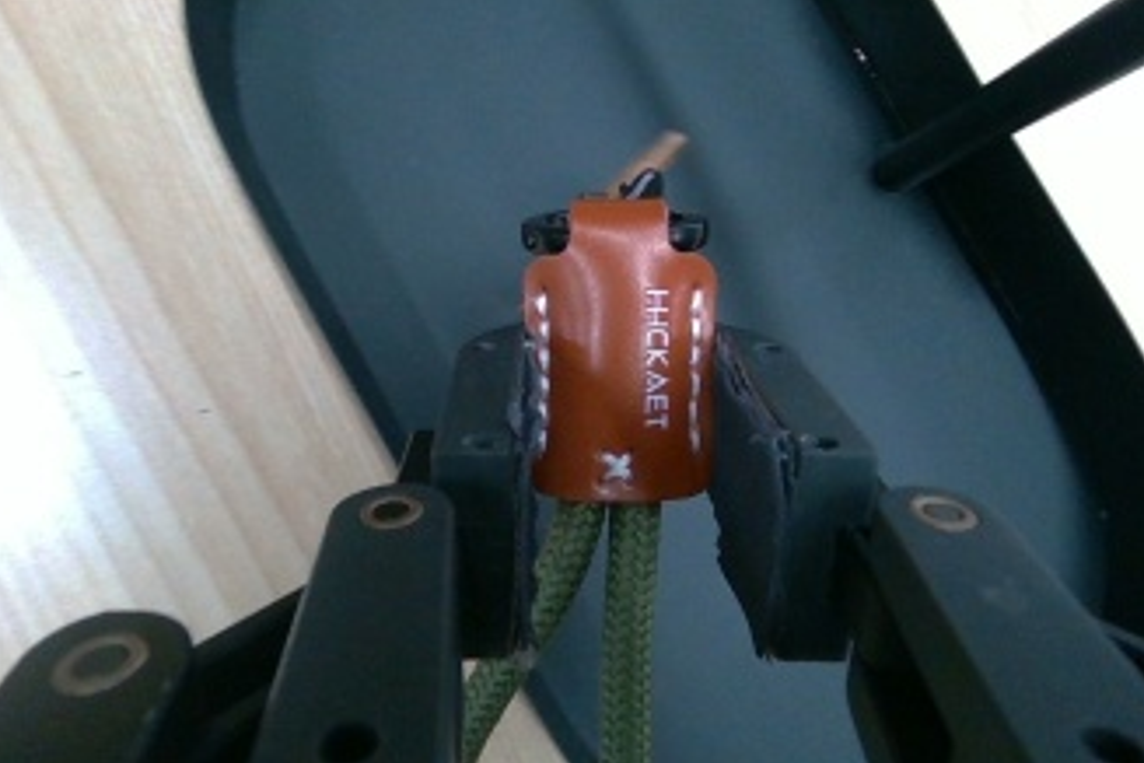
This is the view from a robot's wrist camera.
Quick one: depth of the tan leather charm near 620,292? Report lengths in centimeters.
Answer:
8.9 centimeters or so.
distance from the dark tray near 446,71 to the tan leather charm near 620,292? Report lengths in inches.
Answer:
~5.0 inches
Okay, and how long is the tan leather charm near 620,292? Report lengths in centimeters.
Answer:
Probably 3.6 centimeters.
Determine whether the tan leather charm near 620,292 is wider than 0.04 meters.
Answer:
no
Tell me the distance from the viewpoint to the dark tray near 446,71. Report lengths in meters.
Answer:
0.192 meters.
